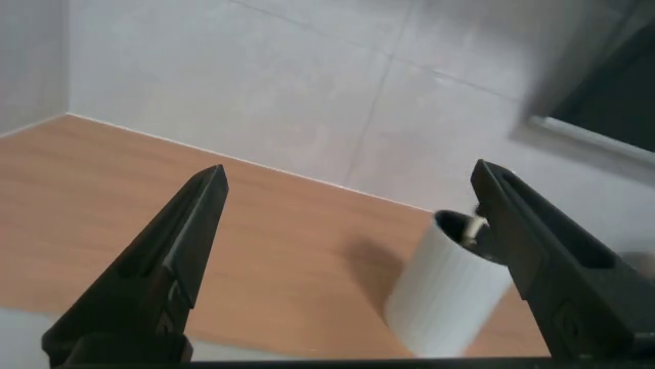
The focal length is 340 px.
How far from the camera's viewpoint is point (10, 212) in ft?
1.61

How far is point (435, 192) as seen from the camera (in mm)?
1020

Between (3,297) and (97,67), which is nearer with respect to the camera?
(3,297)

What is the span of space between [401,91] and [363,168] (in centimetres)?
23.6

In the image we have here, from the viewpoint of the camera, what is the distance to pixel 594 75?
0.74m

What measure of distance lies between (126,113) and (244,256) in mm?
568

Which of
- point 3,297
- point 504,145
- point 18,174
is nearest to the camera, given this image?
point 3,297

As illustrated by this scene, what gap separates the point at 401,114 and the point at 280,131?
33.1 centimetres

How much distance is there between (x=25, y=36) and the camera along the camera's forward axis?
669mm

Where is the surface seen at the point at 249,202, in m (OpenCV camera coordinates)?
(-0.170, 0.033, 0.732)

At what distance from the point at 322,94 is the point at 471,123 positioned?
425 mm

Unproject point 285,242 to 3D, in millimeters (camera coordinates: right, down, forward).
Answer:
(-80, 106, 640)

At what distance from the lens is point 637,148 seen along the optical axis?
88.6 cm

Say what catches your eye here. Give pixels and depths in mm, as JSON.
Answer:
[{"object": "holder", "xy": [444, 292], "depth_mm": 450}]

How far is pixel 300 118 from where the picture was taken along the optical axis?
88.9 cm

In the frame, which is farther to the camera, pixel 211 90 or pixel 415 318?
pixel 211 90

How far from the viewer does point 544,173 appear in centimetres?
101.7

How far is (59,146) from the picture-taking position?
69.4cm
